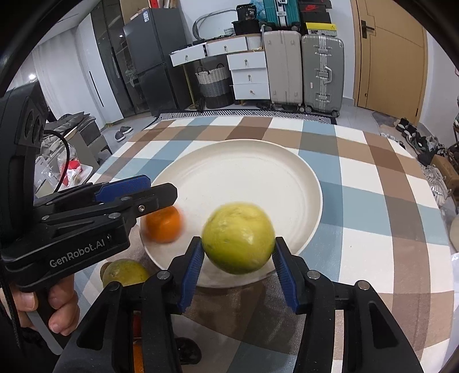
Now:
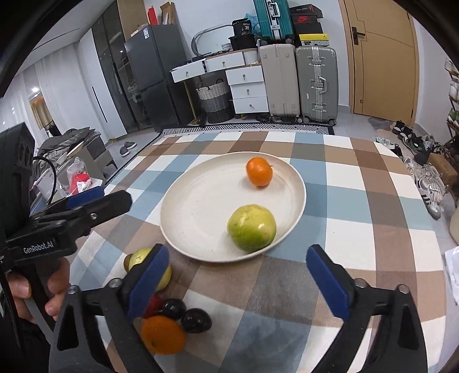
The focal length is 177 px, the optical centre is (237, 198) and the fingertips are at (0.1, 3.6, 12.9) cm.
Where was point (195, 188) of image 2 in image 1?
[187, 180]
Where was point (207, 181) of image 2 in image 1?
[201, 172]
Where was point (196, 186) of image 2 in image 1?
[188, 178]
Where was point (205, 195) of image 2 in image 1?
[197, 189]
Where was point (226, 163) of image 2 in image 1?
[224, 151]
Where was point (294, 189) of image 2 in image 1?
[306, 187]
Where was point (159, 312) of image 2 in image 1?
[140, 340]
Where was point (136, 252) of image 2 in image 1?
[111, 266]
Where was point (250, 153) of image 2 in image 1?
[252, 141]
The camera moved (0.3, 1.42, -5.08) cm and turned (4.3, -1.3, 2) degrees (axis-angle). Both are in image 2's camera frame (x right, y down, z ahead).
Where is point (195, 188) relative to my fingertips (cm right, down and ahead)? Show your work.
Match in image 1: (187, 180)
Lens distortion: small
With the camera's turn undone = (187, 180) rotated by (-4.3, 1.3, -2) degrees = (191, 195)
Shift in y = 195 - 188 = 7 px, too small to triangulate
Depth by eye: about 30.7 cm
Right of the camera: about -7.5 cm
Down from the camera: about -1.8 cm
From the fingertips = (right, down, depth) - fingertips = (-7.5, -1.8, 30.7) - (0.1, 3.6, 12.9) = (-7.6, -5.4, 17.8) cm
If I closed now, would that point be between the fingertips? no
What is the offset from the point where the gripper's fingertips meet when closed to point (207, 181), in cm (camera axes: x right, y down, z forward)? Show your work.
Match in image 1: (201, 172)
Lens distortion: small
With the camera's turn undone = (201, 172) rotated by (-4.3, 1.3, -2) degrees = (205, 187)
Shift in y = 187 - 181 = 6 px, too small to triangulate
Depth by eye: about 31.7 cm
Right of the camera: about -5.5 cm
Down from the camera: about -3.2 cm
From the fingertips = (right, down, depth) - fingertips = (-5.5, -3.2, 31.7) - (0.1, 3.6, 12.9) = (-5.6, -6.8, 18.8) cm
If I closed now, would that point be between the fingertips? no
